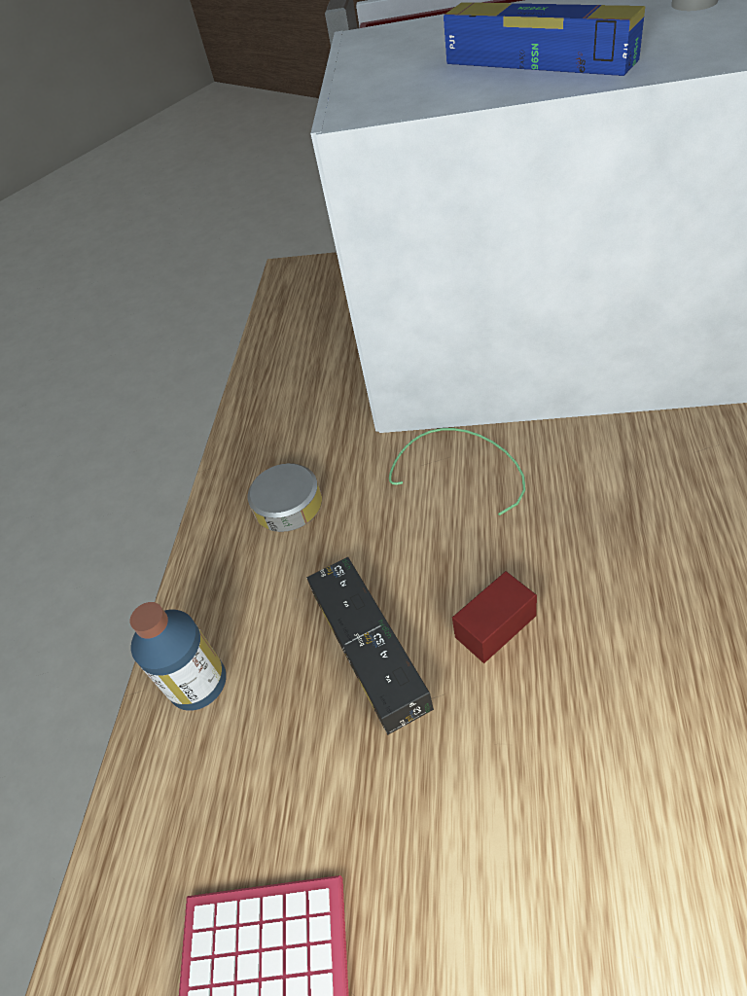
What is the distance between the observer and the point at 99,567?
1893 mm

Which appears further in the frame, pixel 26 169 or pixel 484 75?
pixel 26 169

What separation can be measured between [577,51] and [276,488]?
20.77 inches

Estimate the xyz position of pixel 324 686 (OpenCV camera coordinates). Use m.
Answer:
(-0.049, 0.187, 0.701)

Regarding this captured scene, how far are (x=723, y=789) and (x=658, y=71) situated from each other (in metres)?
0.610

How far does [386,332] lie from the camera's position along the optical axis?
2.618 ft

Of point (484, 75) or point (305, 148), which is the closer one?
point (484, 75)

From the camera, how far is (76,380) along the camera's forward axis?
246.4cm

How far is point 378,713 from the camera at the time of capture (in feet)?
2.079

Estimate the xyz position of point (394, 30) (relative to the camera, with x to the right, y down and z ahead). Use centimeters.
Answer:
(2.3, -51.8, 78.4)

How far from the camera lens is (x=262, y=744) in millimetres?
672

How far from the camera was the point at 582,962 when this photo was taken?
524 mm

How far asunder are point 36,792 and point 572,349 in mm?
1428

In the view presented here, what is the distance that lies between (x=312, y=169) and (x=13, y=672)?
2.529 meters

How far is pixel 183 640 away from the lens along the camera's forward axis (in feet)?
2.114

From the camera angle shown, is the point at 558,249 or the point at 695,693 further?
the point at 558,249

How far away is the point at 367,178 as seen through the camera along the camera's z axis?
0.664 m
